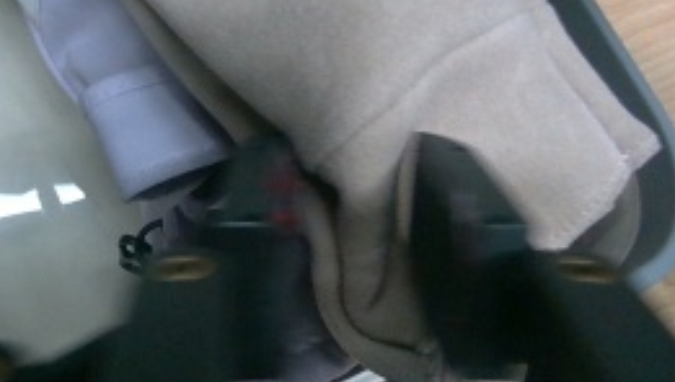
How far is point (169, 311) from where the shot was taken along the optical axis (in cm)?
6.2

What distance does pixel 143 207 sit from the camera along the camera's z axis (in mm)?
174

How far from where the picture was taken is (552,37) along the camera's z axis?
120 mm

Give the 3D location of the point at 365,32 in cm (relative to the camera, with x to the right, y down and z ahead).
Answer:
(0.5, -2.8, 9.6)

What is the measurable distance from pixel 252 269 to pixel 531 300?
0.036 meters

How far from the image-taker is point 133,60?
0.417ft

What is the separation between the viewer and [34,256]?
0.521 ft

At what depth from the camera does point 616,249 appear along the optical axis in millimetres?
134

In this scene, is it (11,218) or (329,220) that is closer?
(329,220)

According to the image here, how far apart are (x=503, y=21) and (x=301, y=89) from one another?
0.040 metres

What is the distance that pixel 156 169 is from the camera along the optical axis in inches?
4.83

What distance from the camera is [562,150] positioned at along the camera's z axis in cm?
10.5

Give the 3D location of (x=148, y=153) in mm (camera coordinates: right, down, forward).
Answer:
(-42, -8, 123)

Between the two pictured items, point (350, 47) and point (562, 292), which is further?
point (350, 47)

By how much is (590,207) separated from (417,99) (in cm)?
3.8

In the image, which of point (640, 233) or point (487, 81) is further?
point (640, 233)

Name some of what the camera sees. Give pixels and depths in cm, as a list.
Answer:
- pale lilac shirt (89, 47): 13.1 cm
